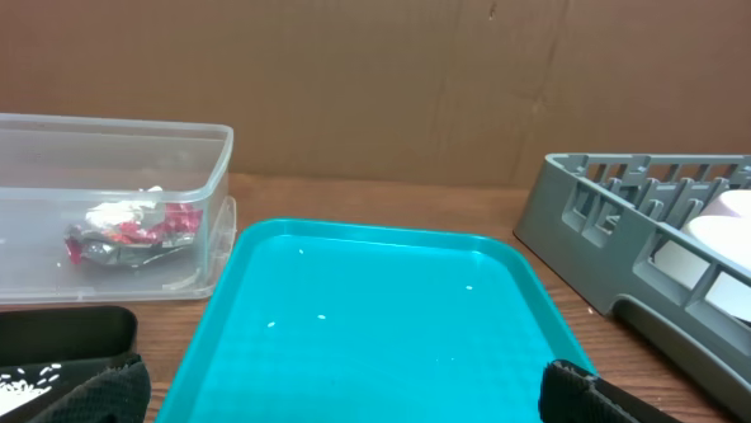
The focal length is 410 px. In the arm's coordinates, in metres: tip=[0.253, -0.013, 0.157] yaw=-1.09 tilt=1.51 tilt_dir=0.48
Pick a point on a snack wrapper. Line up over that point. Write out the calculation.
Snack wrapper: at (142, 235)
Going straight down, the gripper lands: below the picture
Error right in the picture ≈ -0.147 m
Error up in the picture ≈ 0.206 m
Picture right, in the arm's axes = (cos(yaw), sin(yaw)) = (cos(-1.09), sin(-1.09)) = (0.462, -0.887)
Picture up, in the arm's axes = (-sin(yaw), cos(yaw)) = (0.887, 0.462)
Move = error right * picture right + error up * picture up = -0.147 * (0.462, -0.887) + 0.206 * (0.887, 0.462) = (0.115, 0.226) m
Goal = tip + move = (0.253, -0.013) + (0.115, 0.226) = (0.368, 0.213) m
Length of the move = sqrt(0.115^2 + 0.226^2) = 0.254 m
Lined up before moving (within 0.02 m)? 0.254 >= 0.02, so no
